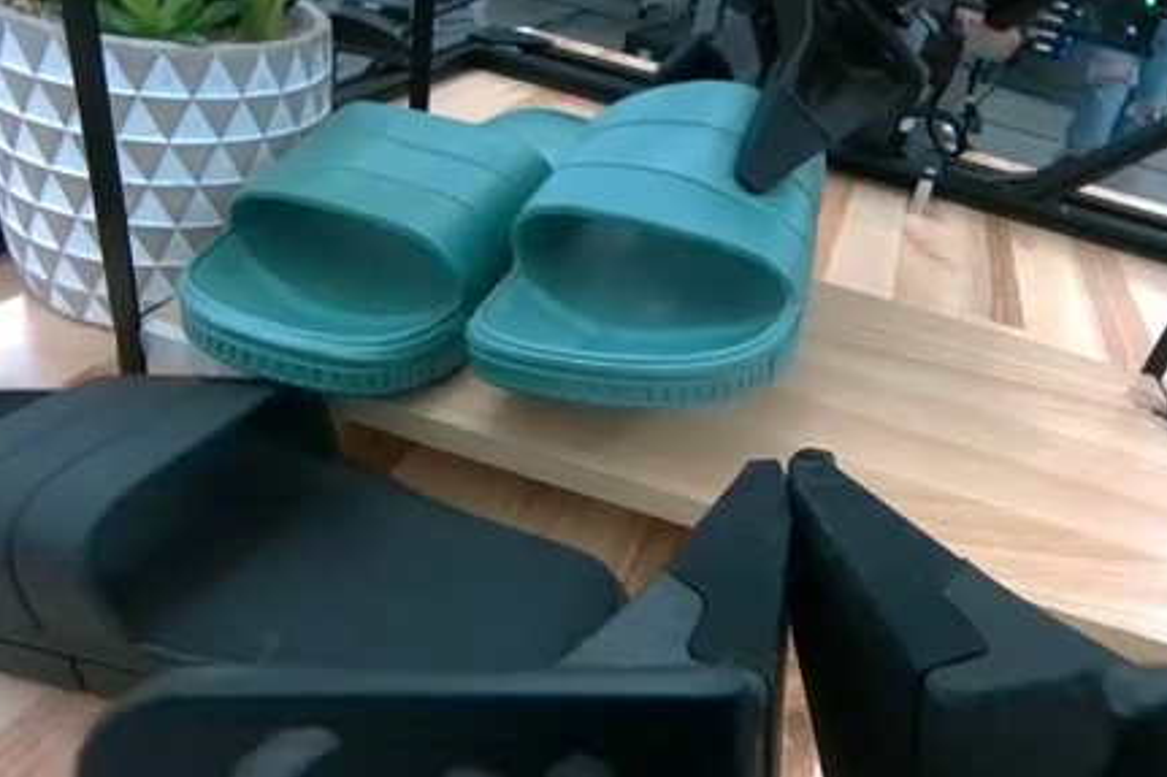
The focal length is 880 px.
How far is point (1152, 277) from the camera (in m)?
0.698
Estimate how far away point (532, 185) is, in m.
0.339
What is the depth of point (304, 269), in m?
0.312
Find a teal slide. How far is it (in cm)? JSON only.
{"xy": [645, 309], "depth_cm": 28.9}
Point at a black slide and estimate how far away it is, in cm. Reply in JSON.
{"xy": [98, 534], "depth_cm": 21.0}
